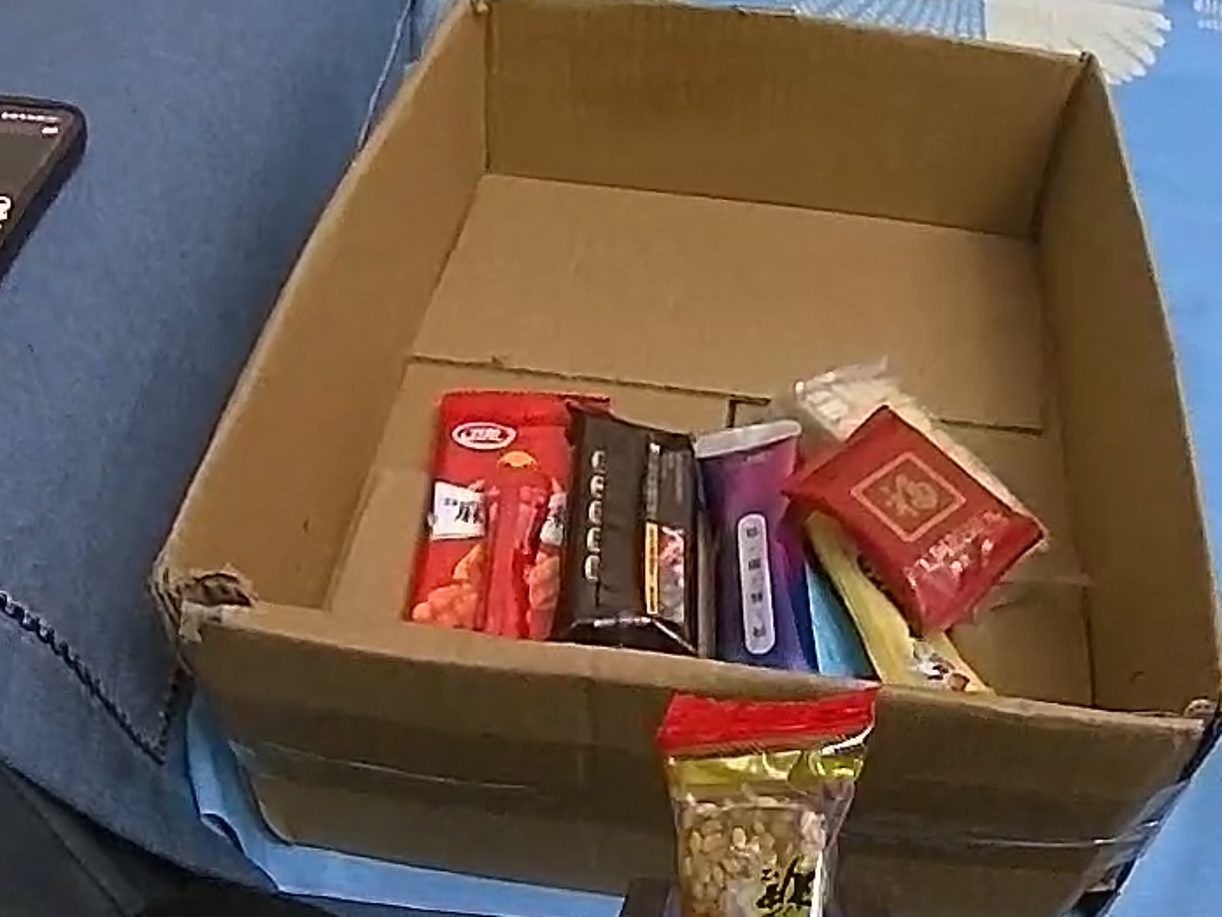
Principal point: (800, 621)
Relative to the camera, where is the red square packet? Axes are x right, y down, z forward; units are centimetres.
(5.1, -2.9, 42.2)

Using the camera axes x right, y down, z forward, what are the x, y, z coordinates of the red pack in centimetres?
(-9.5, -1.9, 44.4)

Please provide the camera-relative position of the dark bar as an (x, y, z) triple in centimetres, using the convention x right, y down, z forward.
(-4.1, -2.3, 44.2)

